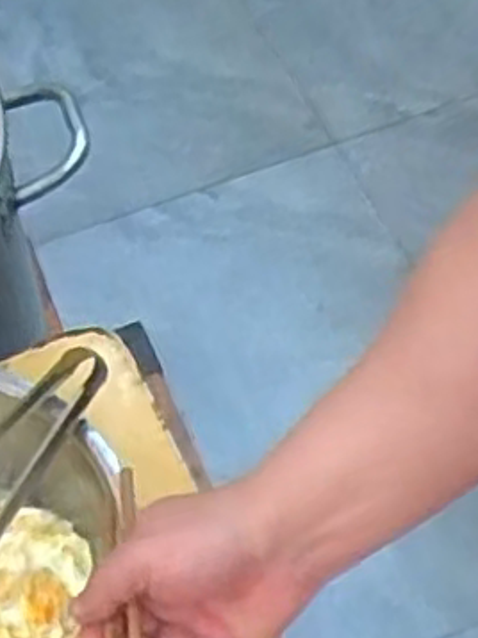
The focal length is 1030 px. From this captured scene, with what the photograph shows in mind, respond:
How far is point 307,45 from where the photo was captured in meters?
1.888

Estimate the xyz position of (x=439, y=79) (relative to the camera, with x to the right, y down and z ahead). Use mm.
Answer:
(349, -418, 1845)

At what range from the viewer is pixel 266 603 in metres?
0.508

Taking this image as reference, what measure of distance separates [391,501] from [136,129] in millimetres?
1345

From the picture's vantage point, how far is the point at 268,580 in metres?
0.502

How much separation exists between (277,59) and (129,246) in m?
0.495

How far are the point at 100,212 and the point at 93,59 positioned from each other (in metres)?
0.370

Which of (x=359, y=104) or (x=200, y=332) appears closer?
(x=200, y=332)

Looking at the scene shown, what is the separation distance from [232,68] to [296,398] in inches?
24.63

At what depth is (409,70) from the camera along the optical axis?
6.072 feet

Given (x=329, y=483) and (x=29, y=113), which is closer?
(x=329, y=483)

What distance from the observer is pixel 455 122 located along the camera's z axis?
5.876 feet

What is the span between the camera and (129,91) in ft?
5.917

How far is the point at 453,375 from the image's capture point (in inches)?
18.22

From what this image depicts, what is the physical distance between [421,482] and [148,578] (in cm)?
13.9

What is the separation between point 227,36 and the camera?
1.888 meters

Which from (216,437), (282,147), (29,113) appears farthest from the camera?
(282,147)

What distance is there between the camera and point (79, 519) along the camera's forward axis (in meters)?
0.687

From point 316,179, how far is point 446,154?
0.733 feet

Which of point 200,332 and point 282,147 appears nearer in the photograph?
point 200,332

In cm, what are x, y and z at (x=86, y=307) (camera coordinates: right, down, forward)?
(-23.3, -1.7, 156.4)

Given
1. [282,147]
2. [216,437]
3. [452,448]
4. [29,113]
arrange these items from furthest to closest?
[282,147] → [216,437] → [29,113] → [452,448]

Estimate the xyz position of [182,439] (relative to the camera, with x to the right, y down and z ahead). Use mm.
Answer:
(-41, 87, 741)
